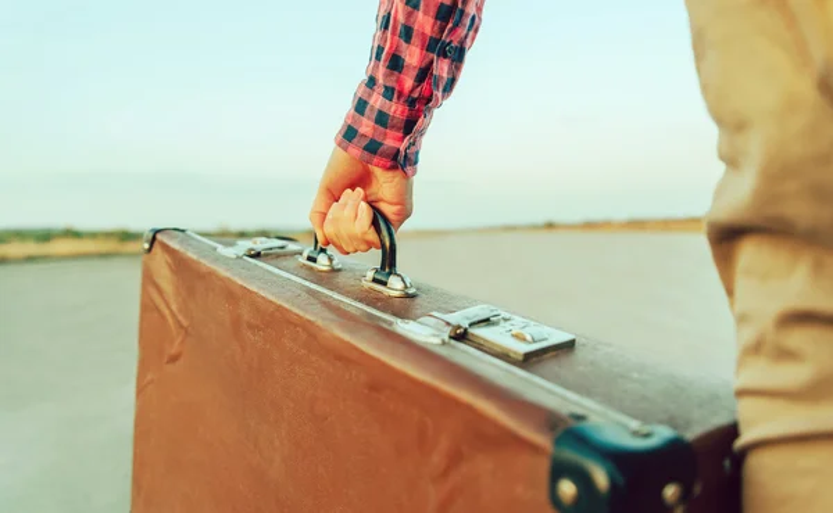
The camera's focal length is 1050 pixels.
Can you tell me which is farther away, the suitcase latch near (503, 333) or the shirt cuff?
The shirt cuff
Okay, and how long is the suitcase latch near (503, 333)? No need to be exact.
Roughly 110 millimetres
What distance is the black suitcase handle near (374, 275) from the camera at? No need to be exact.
Roughly 901 millimetres
